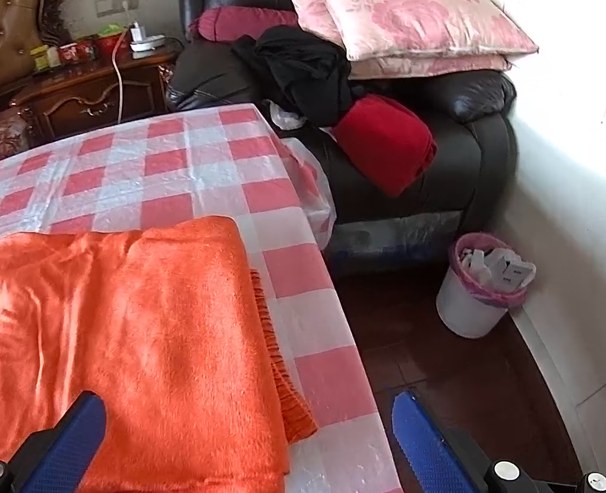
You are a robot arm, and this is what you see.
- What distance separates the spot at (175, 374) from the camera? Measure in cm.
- about 21.3 cm
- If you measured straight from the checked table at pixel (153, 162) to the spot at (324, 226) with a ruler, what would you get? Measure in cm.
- about 38.9 cm
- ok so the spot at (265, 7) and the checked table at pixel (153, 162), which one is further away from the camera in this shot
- the spot at (265, 7)
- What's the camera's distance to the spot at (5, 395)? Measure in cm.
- about 19.3 cm
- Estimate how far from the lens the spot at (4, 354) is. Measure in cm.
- about 21.3 cm
